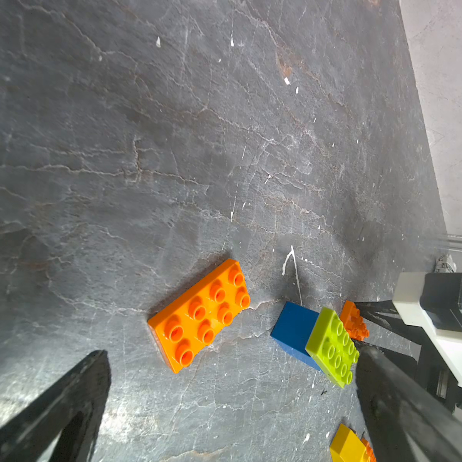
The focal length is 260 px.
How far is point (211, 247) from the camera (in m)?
0.165
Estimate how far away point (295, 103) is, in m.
0.211
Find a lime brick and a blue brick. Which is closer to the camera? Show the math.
Lime brick: at (332, 345), depth ~ 18.3 cm
Blue brick: at (293, 330), depth ~ 20.7 cm
Compare the depths: 18.3 < 20.7
Closer: lime brick
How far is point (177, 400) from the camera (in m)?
0.155
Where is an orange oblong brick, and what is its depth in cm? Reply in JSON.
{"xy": [199, 316], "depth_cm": 14.9}
